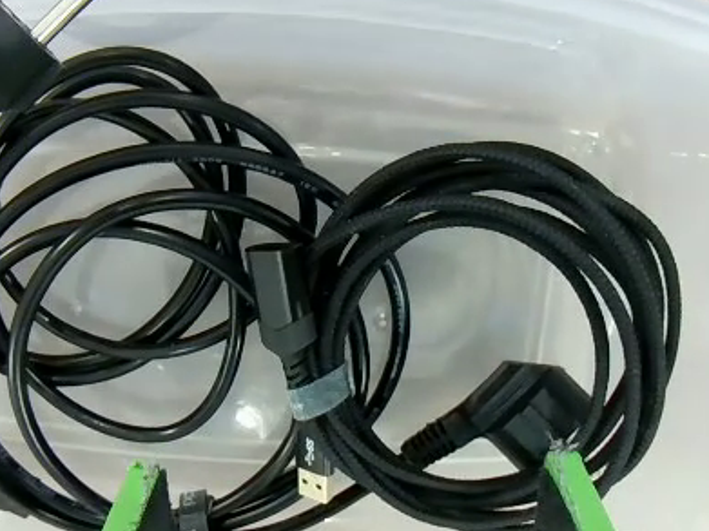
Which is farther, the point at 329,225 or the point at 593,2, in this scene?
the point at 329,225

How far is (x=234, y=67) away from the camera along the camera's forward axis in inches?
7.98

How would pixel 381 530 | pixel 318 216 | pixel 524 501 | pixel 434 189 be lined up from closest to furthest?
pixel 434 189 → pixel 524 501 → pixel 318 216 → pixel 381 530

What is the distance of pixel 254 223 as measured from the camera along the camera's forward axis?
0.220 meters

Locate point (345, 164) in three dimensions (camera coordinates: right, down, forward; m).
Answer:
(-0.003, -0.035, 0.226)

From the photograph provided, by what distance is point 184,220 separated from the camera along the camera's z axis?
225mm

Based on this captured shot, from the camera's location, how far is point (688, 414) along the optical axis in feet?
0.649

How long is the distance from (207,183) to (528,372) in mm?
123

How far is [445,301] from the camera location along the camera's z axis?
24.3cm

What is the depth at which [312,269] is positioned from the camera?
0.189 metres

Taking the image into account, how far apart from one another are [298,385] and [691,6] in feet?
0.489

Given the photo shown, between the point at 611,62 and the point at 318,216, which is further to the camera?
the point at 318,216

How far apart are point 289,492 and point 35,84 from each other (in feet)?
0.571

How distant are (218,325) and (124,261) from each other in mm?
43

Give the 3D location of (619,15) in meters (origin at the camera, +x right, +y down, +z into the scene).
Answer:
(0.059, -0.057, 0.132)

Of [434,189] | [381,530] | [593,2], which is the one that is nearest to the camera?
[593,2]

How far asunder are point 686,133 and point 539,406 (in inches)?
4.08

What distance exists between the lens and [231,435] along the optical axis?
240 millimetres

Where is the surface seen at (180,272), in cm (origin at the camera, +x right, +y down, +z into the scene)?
(-6.2, 0.2, 22.8)

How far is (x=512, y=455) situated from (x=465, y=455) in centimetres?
4.0

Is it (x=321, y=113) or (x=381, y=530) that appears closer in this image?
(x=321, y=113)

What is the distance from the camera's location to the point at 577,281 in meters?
0.174

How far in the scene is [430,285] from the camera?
241 millimetres
